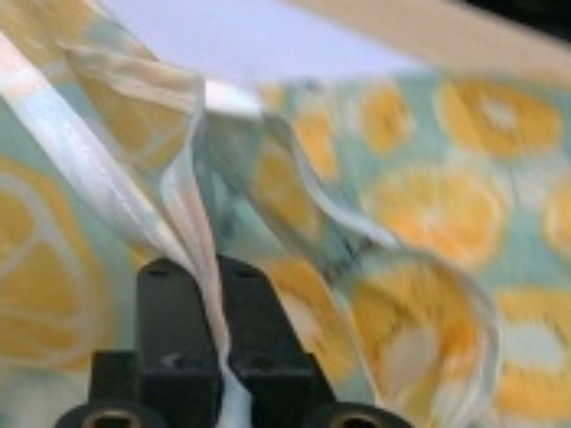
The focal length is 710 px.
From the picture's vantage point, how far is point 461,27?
1.361 feet

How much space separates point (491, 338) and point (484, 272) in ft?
0.11

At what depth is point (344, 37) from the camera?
1.291 feet

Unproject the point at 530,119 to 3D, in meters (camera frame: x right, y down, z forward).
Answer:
(0.093, -0.036, 0.309)

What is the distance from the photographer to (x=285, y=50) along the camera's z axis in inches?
14.83

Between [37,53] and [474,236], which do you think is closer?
[37,53]

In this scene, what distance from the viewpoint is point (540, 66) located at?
15.56 inches

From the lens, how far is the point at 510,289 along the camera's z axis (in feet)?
0.83

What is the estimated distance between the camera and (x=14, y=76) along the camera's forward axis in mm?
100

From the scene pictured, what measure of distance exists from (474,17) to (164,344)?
0.38 meters

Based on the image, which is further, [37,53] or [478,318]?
[478,318]

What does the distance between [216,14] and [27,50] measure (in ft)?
0.96

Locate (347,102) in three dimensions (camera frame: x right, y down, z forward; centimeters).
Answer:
(2.4, -4.6, 31.2)

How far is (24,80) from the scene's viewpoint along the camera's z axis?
101 mm

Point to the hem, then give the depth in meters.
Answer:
(21, 63), 0.101 meters

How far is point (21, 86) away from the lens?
10.0cm

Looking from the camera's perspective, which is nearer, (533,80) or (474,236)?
(474,236)

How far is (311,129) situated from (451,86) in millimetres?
62
